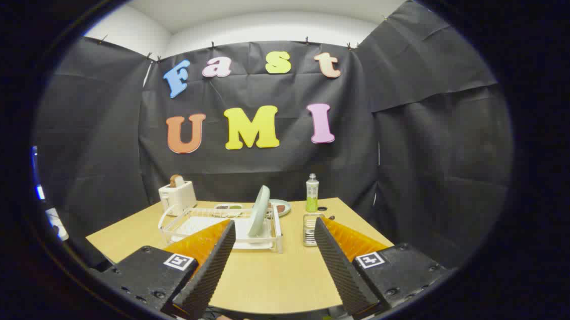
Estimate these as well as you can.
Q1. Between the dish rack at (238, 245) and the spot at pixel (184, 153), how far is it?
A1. approximately 818 millimeters

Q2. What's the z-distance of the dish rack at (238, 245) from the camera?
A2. approximately 444 millimeters

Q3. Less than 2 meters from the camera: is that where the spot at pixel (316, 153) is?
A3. yes

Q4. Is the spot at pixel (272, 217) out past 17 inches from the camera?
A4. yes

